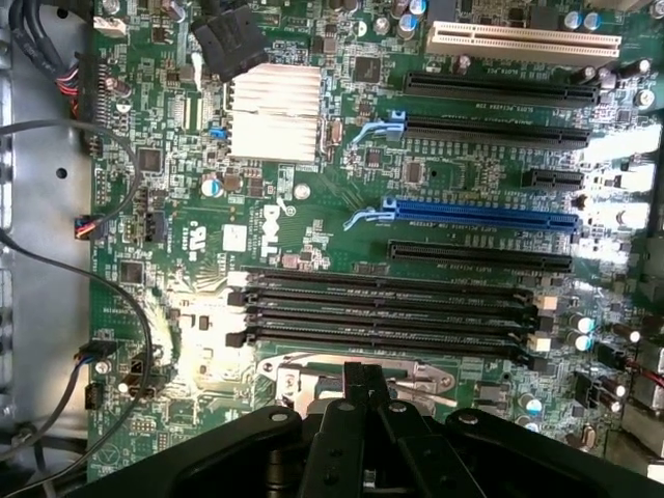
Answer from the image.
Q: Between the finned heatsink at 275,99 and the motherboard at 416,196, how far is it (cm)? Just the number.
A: 8.3
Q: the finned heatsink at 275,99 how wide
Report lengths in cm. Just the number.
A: 4.2
